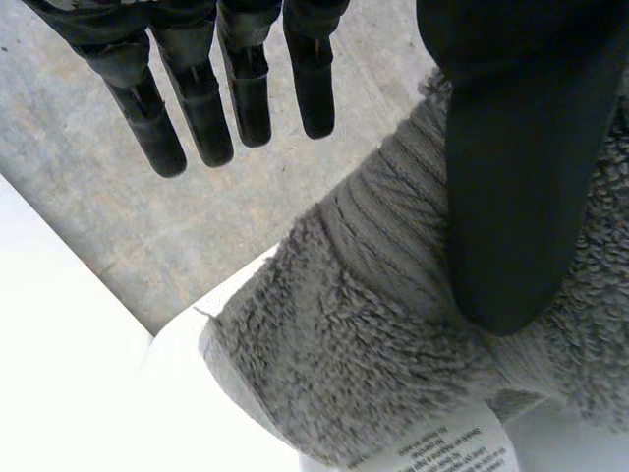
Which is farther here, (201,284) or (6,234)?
(201,284)

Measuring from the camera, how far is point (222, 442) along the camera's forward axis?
306 millimetres

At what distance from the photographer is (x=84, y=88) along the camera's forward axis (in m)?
0.578

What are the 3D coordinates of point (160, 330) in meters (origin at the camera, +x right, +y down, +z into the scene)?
(-0.266, 0.157, 0.660)

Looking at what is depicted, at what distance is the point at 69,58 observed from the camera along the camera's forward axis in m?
0.566

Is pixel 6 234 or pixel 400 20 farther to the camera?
pixel 400 20

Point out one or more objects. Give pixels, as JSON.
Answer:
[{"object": "white label", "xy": [442, 451]}]

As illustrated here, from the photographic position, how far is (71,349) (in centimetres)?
46.4

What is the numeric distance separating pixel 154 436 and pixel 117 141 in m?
0.443

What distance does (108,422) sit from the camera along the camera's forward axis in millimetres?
441

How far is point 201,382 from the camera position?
16.27 inches

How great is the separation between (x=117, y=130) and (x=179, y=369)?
1.252ft

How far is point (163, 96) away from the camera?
0.603m

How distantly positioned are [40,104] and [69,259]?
23.5cm

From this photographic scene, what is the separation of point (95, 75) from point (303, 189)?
365mm

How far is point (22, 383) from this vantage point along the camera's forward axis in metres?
0.377

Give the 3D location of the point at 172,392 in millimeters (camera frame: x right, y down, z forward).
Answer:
(-161, 173, 433)
